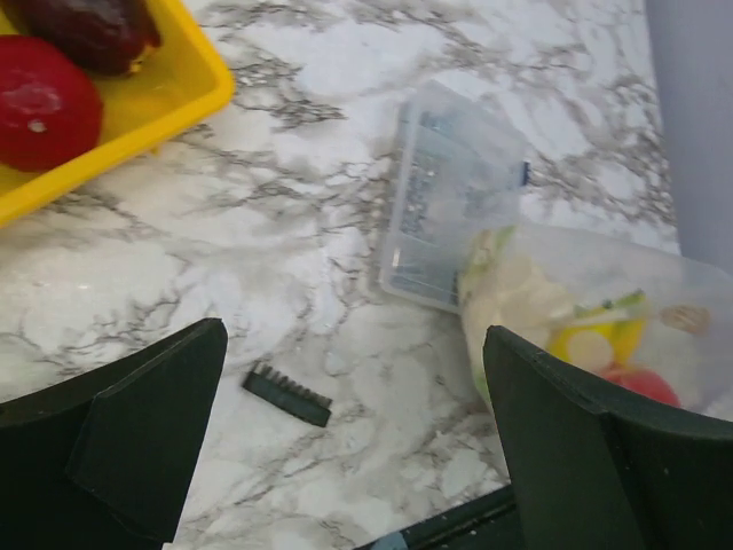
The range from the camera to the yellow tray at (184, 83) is 32.0 centimeters.
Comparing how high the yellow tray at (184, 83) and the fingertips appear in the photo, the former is higher.
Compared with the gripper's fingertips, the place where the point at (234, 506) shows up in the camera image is lower.
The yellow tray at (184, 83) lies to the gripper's left.
